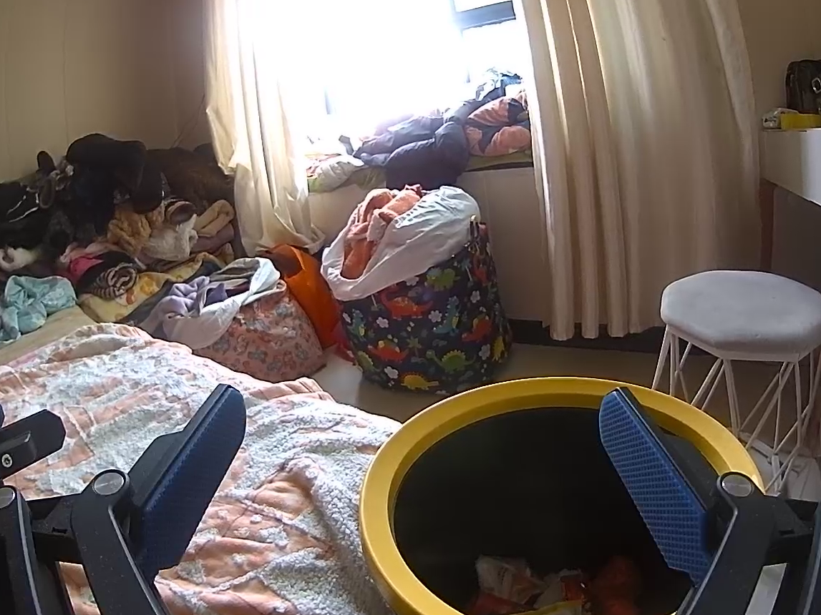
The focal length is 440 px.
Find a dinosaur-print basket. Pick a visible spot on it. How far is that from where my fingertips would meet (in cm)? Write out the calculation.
Where the fingertips would meet: at (426, 389), depth ≈ 12.9 cm
Dinosaur-print basket: at (435, 331), depth ≈ 125.4 cm
Ahead = object depth - fingertip depth = 125.4 - 12.9 = 112.5 cm
Right of the fingertips ≈ 3.5 cm
Down from the fingertips ≈ 14.3 cm
Total distance = sqrt(ahead^2 + right^2 + down^2) = sqrt(112.5^2 + 3.5^2 + 14.3^2) = 113.5 cm
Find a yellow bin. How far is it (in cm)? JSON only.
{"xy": [499, 470], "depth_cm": 36.1}
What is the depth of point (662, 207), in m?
1.153
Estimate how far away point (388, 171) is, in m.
1.675
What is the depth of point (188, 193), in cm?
179.2
